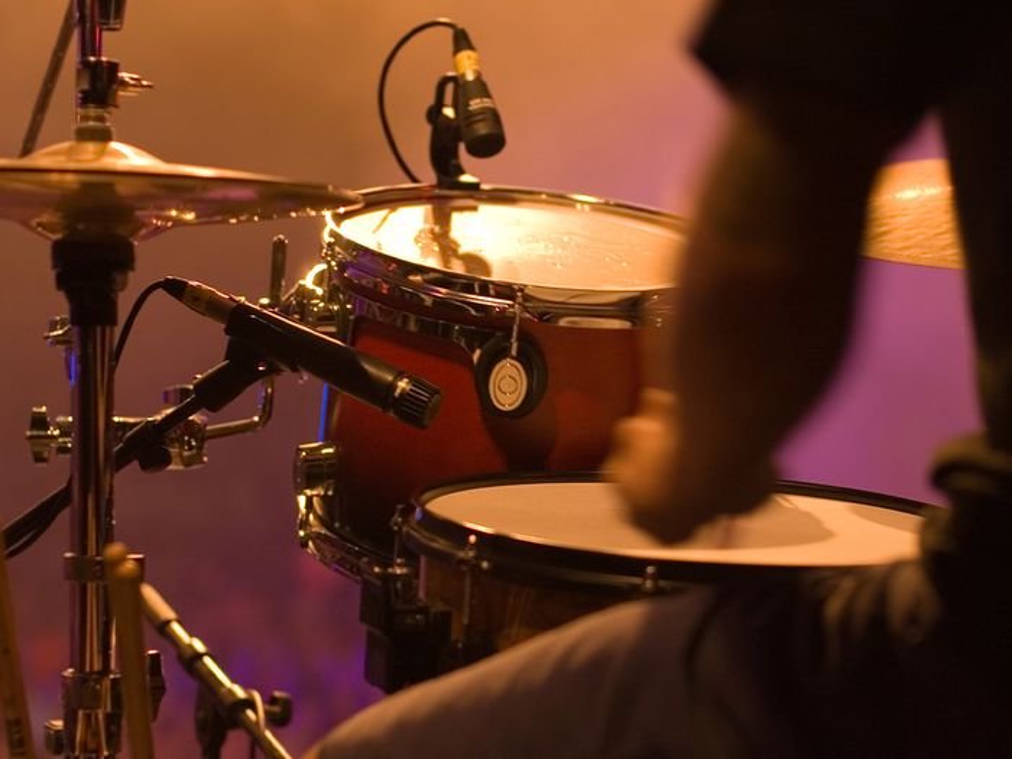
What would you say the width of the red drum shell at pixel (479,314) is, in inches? About 11.2 inches
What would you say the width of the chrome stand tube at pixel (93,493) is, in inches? About 1.0 inches
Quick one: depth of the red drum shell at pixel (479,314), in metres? About 1.602 metres
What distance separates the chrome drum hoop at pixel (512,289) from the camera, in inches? About 62.8 inches
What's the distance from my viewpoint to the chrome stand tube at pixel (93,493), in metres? About 1.316 metres
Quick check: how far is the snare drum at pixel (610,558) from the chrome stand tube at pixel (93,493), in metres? About 0.342 metres
